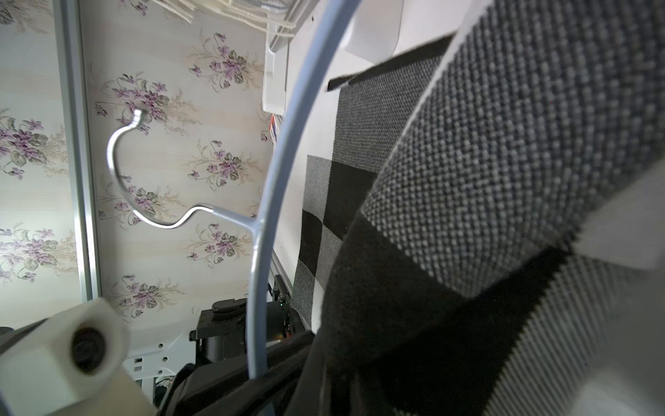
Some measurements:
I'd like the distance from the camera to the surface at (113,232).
0.551 m
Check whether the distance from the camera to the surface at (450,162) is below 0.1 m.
yes
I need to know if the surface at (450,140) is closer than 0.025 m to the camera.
no
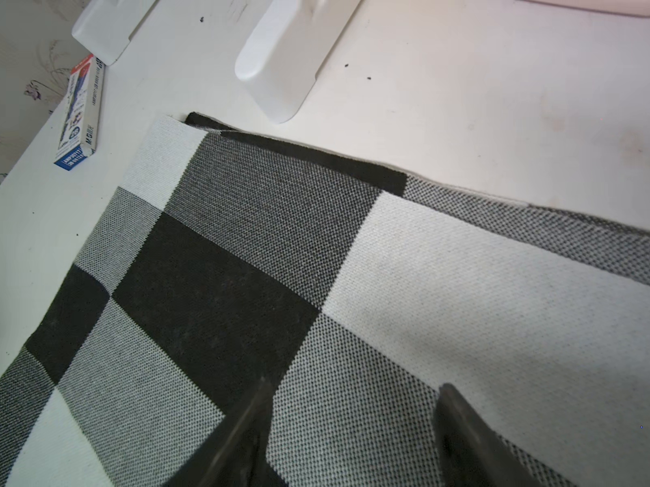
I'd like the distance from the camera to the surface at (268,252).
0.183 m
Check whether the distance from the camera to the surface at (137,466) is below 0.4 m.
yes
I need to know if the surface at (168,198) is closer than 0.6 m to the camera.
yes
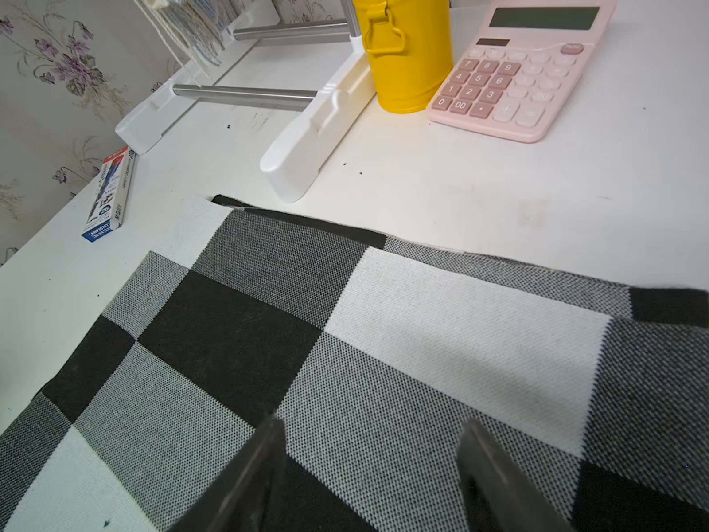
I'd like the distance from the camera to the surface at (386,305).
0.219 m
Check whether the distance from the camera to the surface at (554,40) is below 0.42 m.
yes
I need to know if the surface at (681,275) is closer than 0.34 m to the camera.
yes
